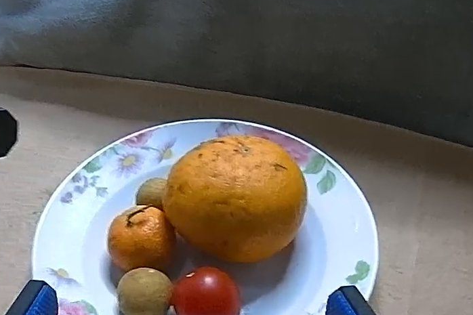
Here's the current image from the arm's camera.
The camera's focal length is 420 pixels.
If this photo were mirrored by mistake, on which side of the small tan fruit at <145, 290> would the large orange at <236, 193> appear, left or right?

left

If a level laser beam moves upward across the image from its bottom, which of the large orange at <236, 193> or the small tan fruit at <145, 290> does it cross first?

the small tan fruit

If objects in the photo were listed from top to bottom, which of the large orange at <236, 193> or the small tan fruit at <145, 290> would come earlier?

the large orange

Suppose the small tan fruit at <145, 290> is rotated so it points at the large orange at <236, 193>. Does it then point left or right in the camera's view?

right

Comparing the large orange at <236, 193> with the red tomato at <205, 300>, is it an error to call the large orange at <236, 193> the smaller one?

yes

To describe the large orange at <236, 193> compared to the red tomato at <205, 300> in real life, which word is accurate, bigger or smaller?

bigger

